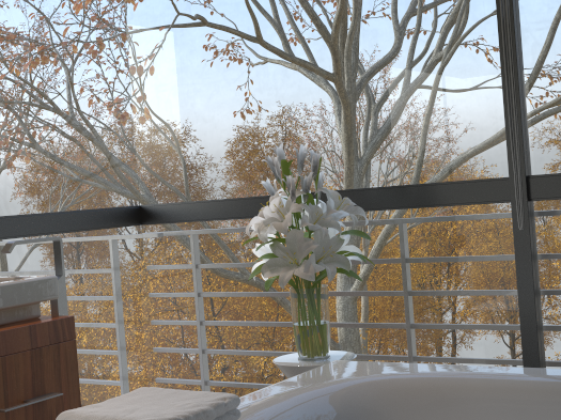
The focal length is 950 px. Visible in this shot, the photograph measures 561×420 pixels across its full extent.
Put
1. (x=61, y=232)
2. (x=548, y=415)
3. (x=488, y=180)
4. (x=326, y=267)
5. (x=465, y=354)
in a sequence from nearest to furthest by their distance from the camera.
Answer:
1. (x=548, y=415)
2. (x=326, y=267)
3. (x=488, y=180)
4. (x=61, y=232)
5. (x=465, y=354)

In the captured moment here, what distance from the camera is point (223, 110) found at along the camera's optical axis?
6628 mm

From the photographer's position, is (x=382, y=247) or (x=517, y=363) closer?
(x=517, y=363)

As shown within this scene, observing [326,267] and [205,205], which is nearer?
[326,267]

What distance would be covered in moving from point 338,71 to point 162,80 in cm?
877

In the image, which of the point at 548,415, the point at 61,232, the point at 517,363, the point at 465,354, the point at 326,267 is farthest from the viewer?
the point at 517,363

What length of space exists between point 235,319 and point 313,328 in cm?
3908

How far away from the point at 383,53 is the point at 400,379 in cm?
332

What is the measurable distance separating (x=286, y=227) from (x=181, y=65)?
3.90 m

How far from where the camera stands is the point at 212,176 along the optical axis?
6736mm

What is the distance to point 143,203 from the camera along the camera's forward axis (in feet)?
56.6

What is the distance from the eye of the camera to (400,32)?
57.0 ft

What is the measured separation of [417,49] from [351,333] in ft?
36.3

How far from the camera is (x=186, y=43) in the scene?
271 inches

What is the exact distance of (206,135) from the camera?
677 cm

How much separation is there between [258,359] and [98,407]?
3385 centimetres

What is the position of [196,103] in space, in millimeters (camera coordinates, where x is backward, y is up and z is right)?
(-6886, 779, -617)

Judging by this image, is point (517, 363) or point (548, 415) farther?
point (517, 363)

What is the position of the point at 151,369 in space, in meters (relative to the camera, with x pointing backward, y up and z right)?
(-39.39, -6.64, -5.40)

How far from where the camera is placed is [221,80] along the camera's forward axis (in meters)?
6.70

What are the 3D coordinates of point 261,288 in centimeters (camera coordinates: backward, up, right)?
(-1689, -139, -35)

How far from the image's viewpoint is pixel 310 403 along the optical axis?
276 cm

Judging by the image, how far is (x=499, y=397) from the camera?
109 inches
